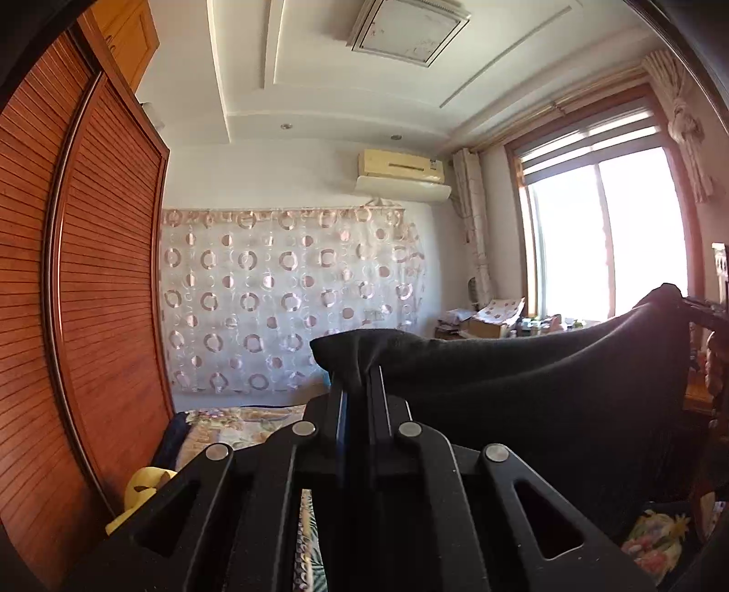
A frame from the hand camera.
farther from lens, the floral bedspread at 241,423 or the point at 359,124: point at 359,124
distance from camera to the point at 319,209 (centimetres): 213.6
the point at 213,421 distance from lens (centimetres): 117.6
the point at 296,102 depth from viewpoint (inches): 62.5
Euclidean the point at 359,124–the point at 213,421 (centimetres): 230.7
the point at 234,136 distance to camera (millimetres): 1869
